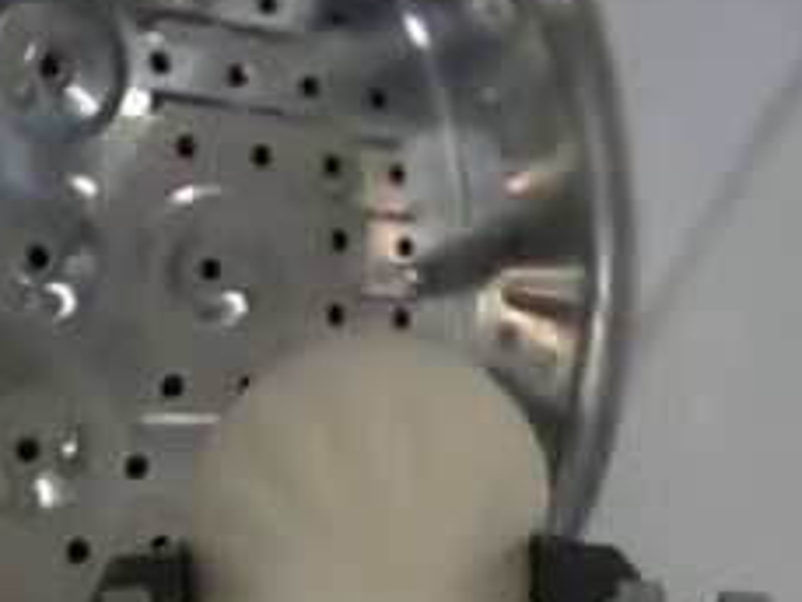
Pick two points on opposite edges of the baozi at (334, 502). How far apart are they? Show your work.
Real size ≈ 7.2 cm
Endpoints: (197, 502), (548, 502)
Size in the image = 548 − 197 = 351 px
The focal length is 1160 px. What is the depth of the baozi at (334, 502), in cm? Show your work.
Distance = focal length × real size / size in the image = 1160 × 7.2 / 351 = 23.8 cm
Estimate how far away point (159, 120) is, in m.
0.33
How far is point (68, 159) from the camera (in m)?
0.32
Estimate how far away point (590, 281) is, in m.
0.33
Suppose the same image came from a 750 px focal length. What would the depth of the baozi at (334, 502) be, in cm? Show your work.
Distance = focal length × real size / size in the image = 750 × 7.2 / 351 = 15.4 cm
